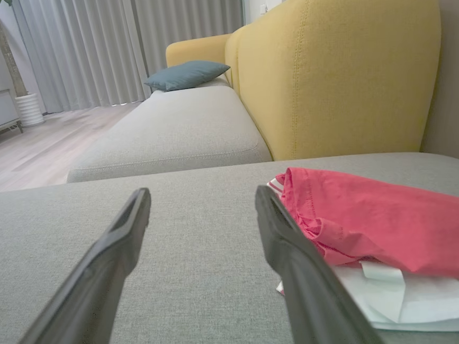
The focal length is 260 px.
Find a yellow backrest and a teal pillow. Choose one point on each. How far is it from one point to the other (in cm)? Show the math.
Yellow backrest: pixel (339, 51), depth ≈ 48.3 cm
Teal pillow: pixel (186, 75), depth ≈ 167.8 cm
Offset across the image ≈ 53.3 cm
Depth offset = 167.8 - 48.3 = 119.5 cm
Straight-line distance = √(offset across the image² + depth offset²) = √(53.3² + 119.5²) = 130.8 cm
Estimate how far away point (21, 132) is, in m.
2.946
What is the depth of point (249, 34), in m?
1.073
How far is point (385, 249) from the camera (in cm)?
21.0
